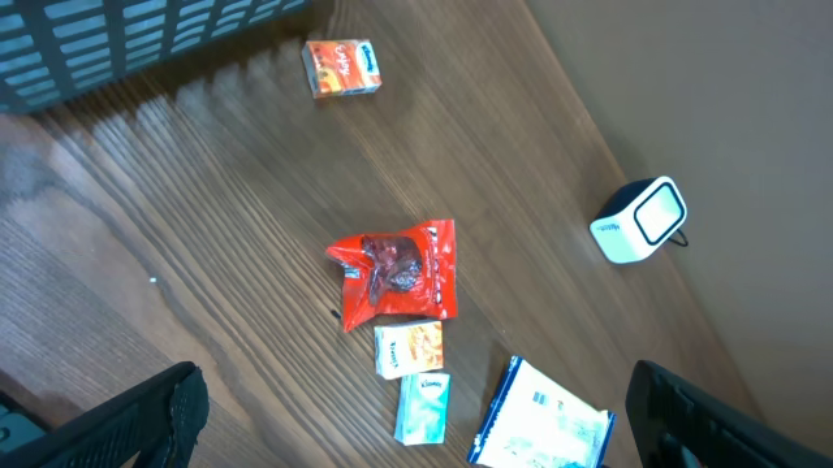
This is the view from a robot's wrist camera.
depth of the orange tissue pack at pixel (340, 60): 44 centimetres
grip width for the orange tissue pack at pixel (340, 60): 7 centimetres
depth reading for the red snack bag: 43 centimetres
